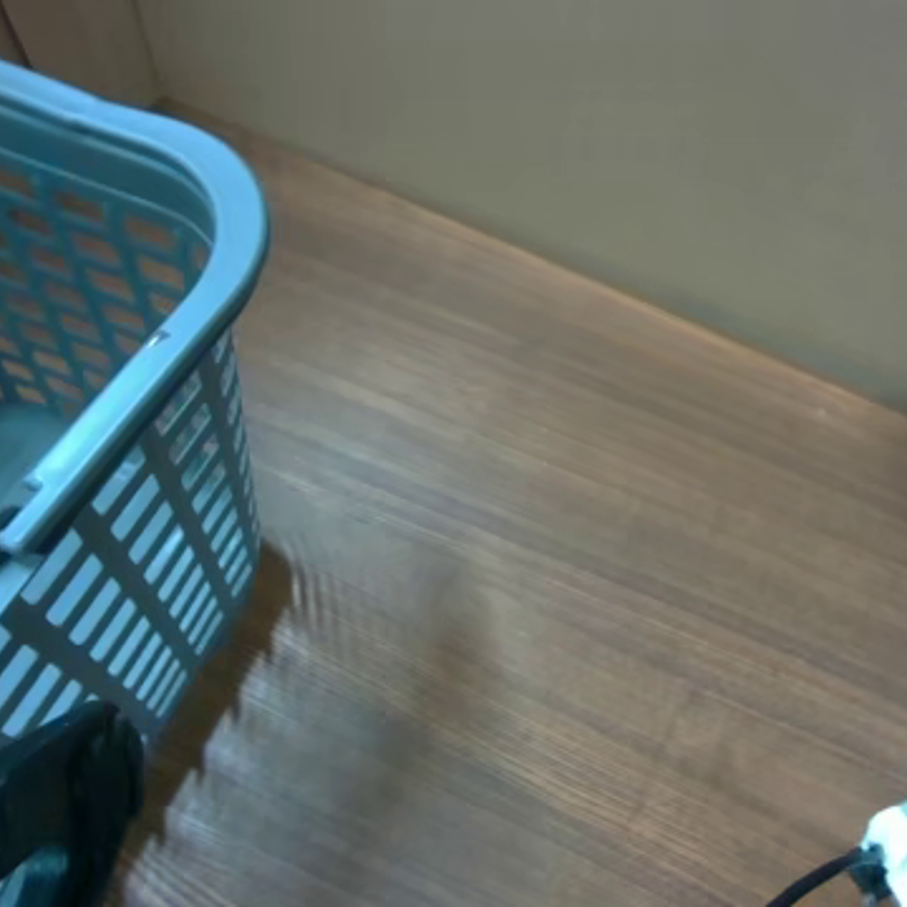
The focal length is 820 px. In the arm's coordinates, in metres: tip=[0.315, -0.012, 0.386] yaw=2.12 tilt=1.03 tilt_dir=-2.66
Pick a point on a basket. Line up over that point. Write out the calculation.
Basket: pixel (6, 230)
Spot straight below the gripper: below the image
Offset right in the image: about -0.236 m
Offset up in the image: about 0.271 m
Image right, in the arm's axes = (cos(yaw), sin(yaw)) = (cos(2.12), sin(2.12)) = (-0.522, 0.853)
Image up, in the arm's axes = (-sin(yaw), cos(yaw)) = (-0.853, -0.522)
Move = offset right * image right + offset up * image up = -0.236 * (-0.522, 0.853) + 0.271 * (-0.853, -0.522) = (-0.108, -0.343) m
New position = tip + move = (0.315, -0.012) + (-0.108, -0.343) = (0.207, -0.355) m
Length of the move = sqrt((-0.108)^2 + (-0.343)^2) = 0.360 m
Lined up before moving (within 0.02 m)? 0.360 >= 0.02, so no
